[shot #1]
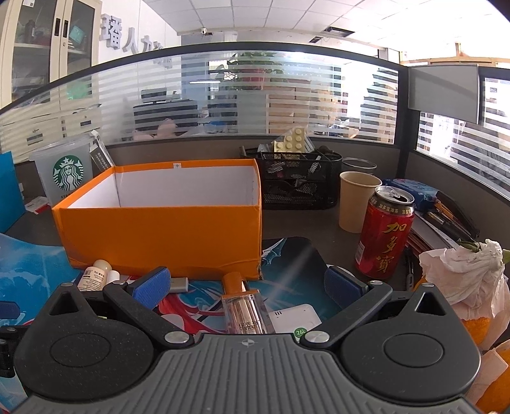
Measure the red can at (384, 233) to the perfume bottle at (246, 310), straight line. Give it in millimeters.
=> Approximately 181 mm.
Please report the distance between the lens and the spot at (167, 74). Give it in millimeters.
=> Approximately 453 mm.
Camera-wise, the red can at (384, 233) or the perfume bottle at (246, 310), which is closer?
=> The perfume bottle.
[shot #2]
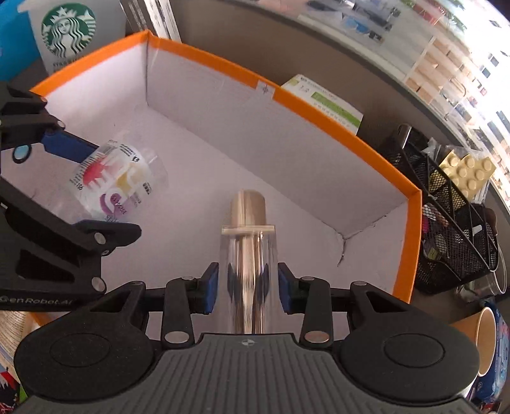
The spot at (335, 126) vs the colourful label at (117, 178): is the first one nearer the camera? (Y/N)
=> N.
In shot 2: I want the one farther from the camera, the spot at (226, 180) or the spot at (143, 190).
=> The spot at (226, 180).
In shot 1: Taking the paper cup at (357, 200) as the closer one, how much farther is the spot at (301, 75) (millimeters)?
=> Approximately 99 mm.
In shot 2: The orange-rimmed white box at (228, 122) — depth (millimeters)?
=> Approximately 204 mm.
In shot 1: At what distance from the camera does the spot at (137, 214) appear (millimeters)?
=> Approximately 246 mm.
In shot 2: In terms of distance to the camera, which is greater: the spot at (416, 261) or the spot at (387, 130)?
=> The spot at (387, 130).
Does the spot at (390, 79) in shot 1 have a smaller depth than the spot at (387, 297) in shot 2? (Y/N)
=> N.
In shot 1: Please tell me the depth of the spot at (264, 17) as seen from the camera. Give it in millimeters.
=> Approximately 3190 mm.
